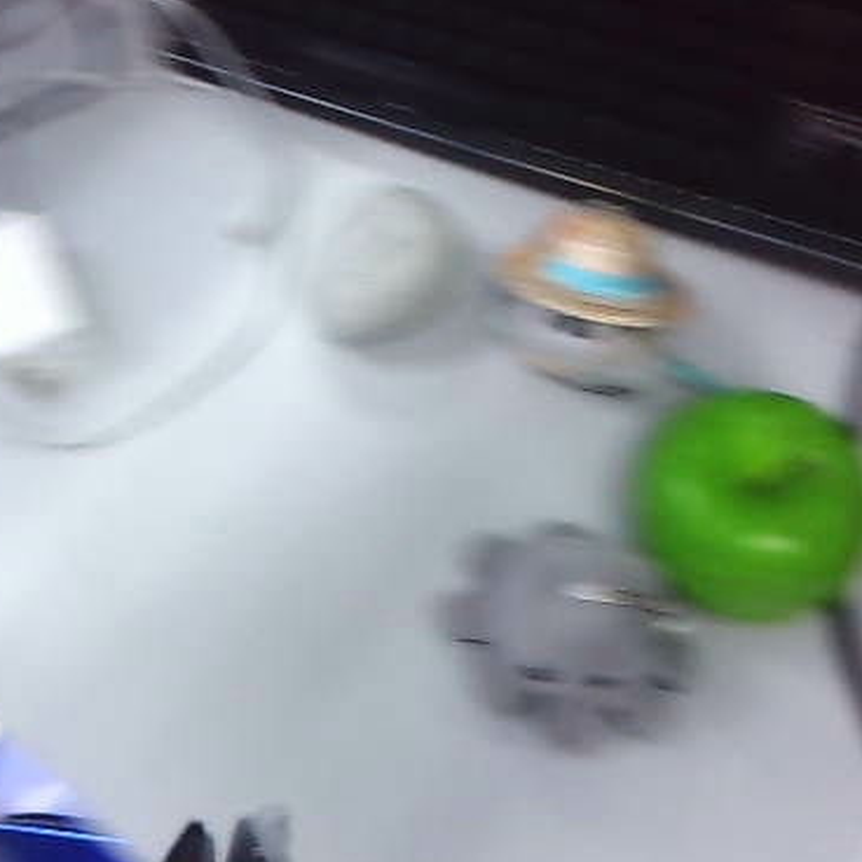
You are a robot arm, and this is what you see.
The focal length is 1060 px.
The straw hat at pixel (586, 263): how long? 2.5 in.
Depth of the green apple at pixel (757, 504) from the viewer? 13.7 in.
